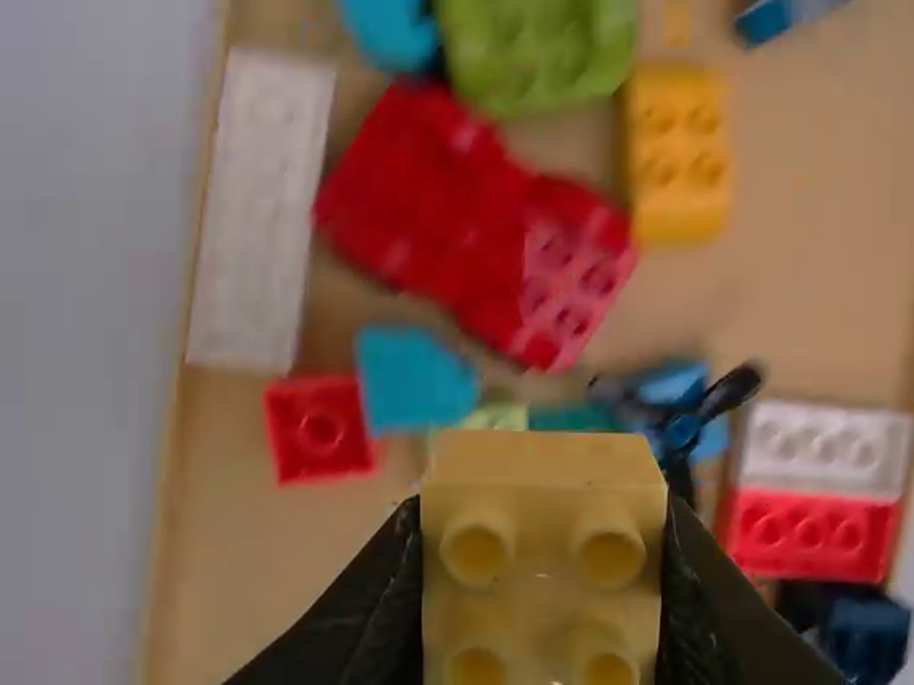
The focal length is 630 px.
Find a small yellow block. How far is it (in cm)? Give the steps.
Pixel: (679, 174)
Edges: (679, 66), (679, 243)
Span in the image = 243 - 66 = 177 px
Physical span: about 5.8 cm
Distance from the camera = focal length * physical span / span in the image = 630 * 5.8 / 177 = 20.6 cm
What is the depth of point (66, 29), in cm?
19.8
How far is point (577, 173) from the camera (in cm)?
21.7
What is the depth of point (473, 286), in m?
0.194
